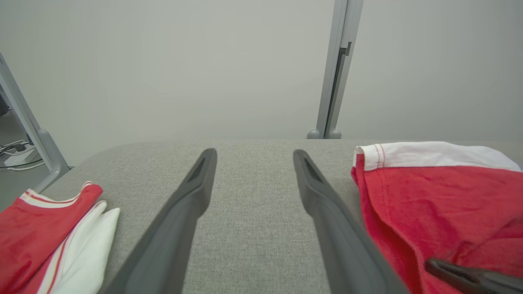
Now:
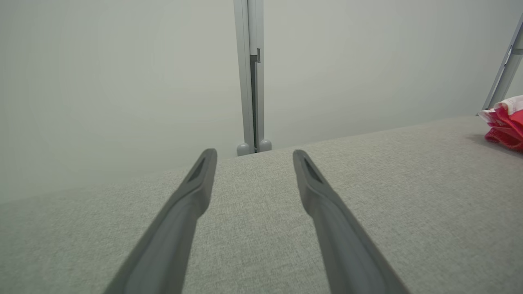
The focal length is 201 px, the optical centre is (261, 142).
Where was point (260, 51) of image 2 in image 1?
[351, 44]
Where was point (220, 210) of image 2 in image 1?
hidden
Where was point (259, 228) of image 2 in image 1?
[347, 192]
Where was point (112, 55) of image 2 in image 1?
[224, 39]
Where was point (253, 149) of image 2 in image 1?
[323, 136]
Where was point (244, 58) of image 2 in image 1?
[333, 50]
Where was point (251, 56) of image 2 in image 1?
[341, 49]
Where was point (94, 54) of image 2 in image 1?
[212, 37]
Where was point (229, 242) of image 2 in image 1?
hidden
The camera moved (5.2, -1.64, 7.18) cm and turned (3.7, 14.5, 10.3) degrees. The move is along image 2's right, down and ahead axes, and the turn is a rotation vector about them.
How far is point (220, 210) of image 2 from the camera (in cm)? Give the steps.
In image 1: hidden, so can't triangulate
Depth by eye ≈ 20.3 cm
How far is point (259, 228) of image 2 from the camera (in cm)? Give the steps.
In image 1: (347, 192)
Lens distortion: small
With the camera's turn undone = (347, 192) rotated by (-3.7, -14.5, -10.3) degrees = (301, 191)
Shift in x = 301 - 259 = 42 px
Pixels from centre = 301 - 261 = 40 px
Depth = (focal length * move right - pixels from centre * move ahead) / shift = (201 * 5.2 - 40 * 7.18) / 42 = (1045.2 - 287.2) / 42 = 758 / 42 = 18.0 cm
